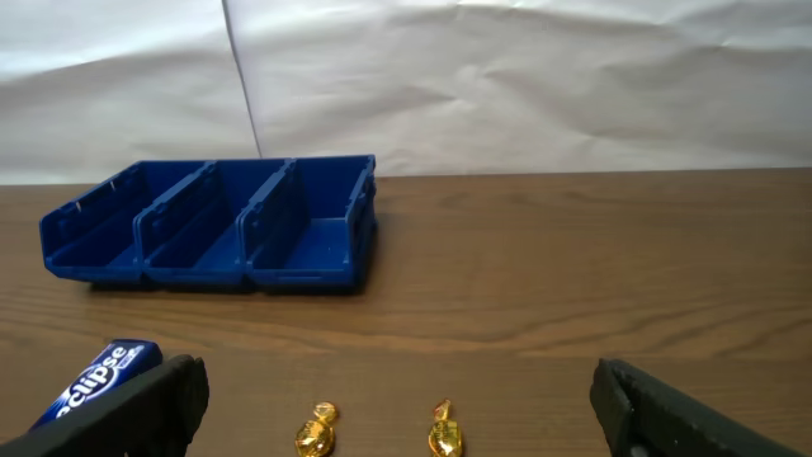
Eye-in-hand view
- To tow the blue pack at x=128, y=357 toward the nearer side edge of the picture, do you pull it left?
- yes
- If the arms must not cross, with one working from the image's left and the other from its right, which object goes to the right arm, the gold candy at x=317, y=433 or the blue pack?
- the gold candy
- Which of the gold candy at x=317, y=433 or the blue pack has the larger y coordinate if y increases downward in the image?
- the gold candy
